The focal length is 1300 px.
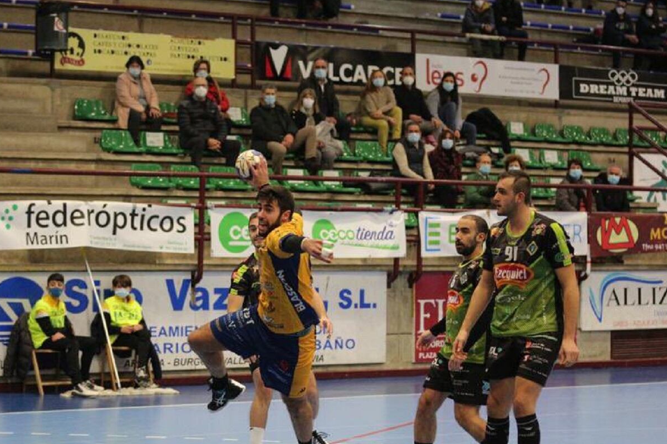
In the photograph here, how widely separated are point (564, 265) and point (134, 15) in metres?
17.1

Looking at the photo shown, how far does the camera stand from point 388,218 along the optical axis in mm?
19522

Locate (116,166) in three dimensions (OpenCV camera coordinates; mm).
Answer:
(-3467, -894, 20834)

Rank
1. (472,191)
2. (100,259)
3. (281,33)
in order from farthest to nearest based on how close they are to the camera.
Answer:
(281,33) > (472,191) > (100,259)

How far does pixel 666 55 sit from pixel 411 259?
34.6 feet

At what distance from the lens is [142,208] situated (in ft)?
58.3

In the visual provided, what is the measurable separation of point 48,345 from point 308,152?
20.5 ft

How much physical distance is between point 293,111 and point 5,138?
15.7 feet

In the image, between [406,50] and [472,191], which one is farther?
[406,50]

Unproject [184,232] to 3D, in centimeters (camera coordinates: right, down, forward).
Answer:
(-207, 15, 1802)

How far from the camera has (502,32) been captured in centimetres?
2741

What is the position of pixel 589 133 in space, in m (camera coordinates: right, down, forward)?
(5.26, -1.81, 26.77)

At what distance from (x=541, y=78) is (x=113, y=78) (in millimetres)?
8759

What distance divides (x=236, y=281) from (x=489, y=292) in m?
3.00

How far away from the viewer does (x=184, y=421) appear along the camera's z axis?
14260mm

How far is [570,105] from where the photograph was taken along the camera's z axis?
27.6 metres

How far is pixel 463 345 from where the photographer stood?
29.8ft

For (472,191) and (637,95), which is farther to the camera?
(637,95)

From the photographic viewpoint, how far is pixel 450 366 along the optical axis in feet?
30.3

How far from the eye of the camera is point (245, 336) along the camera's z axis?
941 centimetres

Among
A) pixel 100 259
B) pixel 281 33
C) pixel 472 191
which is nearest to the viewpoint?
pixel 100 259

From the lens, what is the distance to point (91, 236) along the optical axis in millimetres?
17388

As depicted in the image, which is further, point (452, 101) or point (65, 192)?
point (452, 101)
